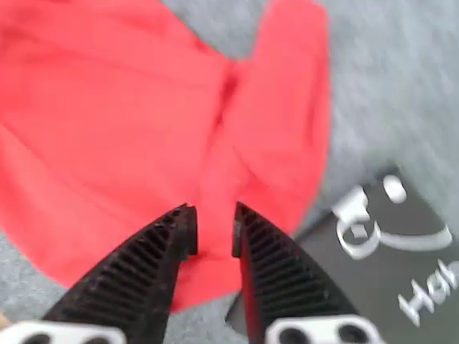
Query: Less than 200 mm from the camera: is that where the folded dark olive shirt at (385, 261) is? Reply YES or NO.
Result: NO
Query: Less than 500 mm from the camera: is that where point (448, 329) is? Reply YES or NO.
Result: YES
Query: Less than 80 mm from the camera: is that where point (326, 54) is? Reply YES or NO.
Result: NO
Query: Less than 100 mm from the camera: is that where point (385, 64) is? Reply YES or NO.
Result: NO
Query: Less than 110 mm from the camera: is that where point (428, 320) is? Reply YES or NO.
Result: NO
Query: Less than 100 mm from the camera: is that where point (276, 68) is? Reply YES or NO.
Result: NO
